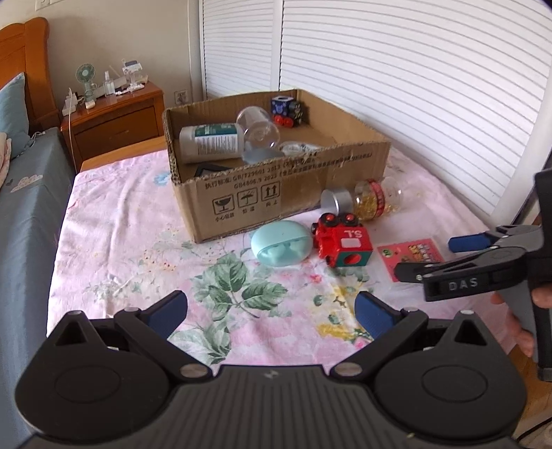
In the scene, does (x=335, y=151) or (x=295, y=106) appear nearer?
(x=335, y=151)

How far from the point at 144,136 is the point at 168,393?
4.007 feet

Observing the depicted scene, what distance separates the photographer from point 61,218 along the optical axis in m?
0.597

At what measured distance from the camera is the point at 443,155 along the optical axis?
1.553 ft

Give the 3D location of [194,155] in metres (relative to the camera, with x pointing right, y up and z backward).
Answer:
(-0.105, 0.090, -0.321)

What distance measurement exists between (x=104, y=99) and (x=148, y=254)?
1137 millimetres

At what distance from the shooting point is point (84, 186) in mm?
339

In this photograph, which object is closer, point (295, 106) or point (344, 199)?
point (344, 199)

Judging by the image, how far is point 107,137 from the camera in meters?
0.917

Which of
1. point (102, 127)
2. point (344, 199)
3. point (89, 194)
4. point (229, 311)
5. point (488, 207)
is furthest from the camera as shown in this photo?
point (102, 127)

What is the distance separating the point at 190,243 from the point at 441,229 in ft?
1.019

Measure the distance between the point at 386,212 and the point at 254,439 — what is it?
0.298 metres

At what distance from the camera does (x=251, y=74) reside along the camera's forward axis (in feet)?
3.146

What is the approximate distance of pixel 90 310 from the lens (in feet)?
0.649

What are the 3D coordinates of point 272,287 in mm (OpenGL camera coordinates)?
(-3, -57, -233)

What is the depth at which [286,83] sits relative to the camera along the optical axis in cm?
79.3

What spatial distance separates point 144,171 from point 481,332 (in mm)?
425

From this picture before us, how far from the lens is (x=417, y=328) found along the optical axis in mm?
76

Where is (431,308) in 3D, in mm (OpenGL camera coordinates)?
(152, -81, -214)

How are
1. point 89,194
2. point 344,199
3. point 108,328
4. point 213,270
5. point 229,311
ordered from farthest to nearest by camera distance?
point 89,194, point 344,199, point 213,270, point 229,311, point 108,328

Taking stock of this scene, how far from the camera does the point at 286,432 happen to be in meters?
0.039

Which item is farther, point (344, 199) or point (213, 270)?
point (344, 199)

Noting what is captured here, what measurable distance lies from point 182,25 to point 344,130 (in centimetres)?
138.2
